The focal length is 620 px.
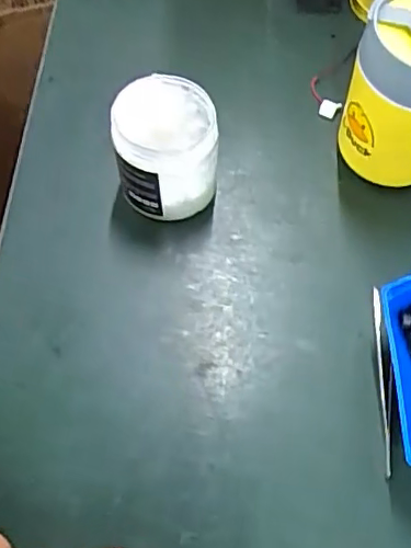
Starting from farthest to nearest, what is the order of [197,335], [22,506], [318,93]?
[318,93]
[197,335]
[22,506]

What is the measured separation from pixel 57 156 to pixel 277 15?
27.6 centimetres

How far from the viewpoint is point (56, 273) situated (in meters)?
0.467

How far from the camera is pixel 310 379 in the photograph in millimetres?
426

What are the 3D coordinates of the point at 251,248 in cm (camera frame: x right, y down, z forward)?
(3.6, -2.0, 47.7)

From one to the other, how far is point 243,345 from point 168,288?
72 millimetres

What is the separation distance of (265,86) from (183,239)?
0.619ft

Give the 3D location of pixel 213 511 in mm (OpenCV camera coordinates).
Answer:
(5, 149, 391)

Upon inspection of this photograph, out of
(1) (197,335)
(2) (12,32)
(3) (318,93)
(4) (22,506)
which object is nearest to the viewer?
(4) (22,506)

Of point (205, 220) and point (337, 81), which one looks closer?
point (205, 220)

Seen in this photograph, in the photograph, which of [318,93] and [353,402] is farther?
[318,93]

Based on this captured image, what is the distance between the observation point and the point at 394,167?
48.3 centimetres

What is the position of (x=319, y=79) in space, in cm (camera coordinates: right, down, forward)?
(10.6, -18.1, 56.2)

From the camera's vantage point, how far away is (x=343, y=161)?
0.511 m

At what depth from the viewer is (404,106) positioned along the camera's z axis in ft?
1.378

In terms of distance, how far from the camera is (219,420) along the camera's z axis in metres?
0.416

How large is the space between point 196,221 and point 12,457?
0.688ft

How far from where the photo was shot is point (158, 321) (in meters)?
0.448

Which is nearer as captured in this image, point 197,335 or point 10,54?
point 197,335

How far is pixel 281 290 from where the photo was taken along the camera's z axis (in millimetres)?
460

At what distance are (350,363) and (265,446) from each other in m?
0.083

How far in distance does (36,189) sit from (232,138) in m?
0.165

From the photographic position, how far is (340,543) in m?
0.378
